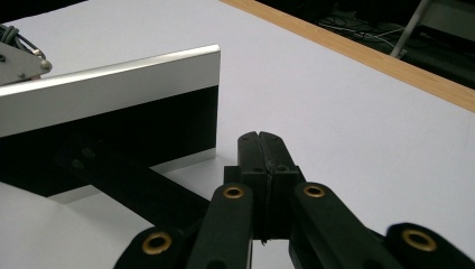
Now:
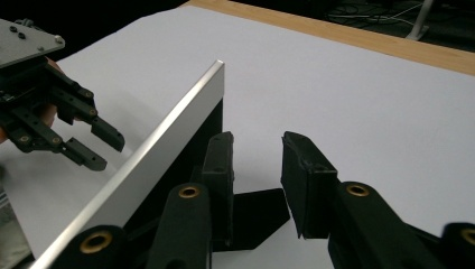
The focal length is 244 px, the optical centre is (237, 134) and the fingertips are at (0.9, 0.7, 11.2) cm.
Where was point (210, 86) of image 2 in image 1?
[193, 63]
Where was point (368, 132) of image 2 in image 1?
[347, 142]
